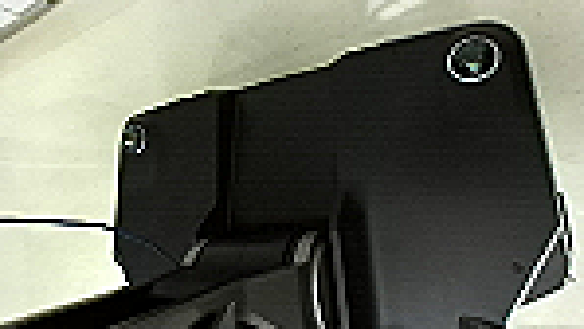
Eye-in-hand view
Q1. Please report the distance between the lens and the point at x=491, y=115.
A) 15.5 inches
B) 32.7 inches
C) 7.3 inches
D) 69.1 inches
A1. A

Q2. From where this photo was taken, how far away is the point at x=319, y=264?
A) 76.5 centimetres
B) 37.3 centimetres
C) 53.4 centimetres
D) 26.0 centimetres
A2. B

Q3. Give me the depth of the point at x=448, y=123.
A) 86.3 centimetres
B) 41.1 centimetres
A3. B

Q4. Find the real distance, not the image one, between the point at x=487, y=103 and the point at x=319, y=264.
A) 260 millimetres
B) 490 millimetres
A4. A

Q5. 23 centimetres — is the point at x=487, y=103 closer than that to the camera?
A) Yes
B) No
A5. B

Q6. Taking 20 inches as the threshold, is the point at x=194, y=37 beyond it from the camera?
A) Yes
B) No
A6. A

